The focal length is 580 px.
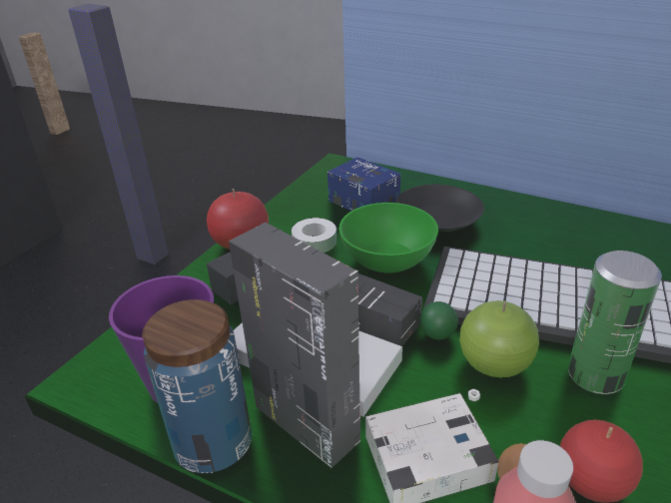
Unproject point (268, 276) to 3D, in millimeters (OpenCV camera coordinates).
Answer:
(-48, 18, 423)

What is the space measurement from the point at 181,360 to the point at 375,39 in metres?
0.70

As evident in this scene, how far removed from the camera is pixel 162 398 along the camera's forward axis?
1.457ft

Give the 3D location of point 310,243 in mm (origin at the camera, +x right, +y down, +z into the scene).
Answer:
(-32, -11, 741)

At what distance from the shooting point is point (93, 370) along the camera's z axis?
1.953 ft

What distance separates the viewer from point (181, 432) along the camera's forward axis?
18.05 inches

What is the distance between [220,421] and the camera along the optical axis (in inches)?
18.02

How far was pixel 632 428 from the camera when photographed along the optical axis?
1.660 ft

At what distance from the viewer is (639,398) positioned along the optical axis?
53.3cm

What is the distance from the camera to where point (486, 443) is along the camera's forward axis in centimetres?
46.8

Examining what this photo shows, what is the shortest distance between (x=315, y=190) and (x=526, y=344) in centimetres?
45.7

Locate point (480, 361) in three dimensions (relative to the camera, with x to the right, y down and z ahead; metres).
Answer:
(0.135, 0.103, 0.536)

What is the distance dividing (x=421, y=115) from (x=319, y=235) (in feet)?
1.06

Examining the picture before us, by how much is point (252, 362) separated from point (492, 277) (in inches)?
12.05

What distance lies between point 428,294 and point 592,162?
0.41m

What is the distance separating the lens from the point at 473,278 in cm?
67.2

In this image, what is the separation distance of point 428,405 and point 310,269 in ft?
0.60

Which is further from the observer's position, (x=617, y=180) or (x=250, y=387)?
(x=617, y=180)

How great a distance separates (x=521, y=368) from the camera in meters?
0.54
